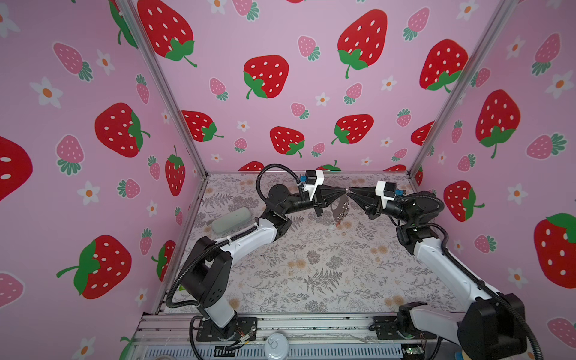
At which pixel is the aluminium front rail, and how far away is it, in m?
(155, 329), 0.769 m
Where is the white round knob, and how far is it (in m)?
(276, 345), 0.677 m
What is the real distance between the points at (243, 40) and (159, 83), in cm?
36.9
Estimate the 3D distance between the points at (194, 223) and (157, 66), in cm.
65.7
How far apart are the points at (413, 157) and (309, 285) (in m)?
0.89
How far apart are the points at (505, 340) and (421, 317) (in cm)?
21.3
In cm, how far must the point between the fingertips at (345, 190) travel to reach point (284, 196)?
19.3
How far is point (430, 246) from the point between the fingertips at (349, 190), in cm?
25.4
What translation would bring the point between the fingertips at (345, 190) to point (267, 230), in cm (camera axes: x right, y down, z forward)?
-22.6, 10.9, -6.1
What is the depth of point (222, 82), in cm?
90.3
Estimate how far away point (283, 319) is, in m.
0.79
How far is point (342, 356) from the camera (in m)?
0.71
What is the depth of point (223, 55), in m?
0.83
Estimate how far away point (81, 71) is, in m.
0.56
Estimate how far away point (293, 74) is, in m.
0.88
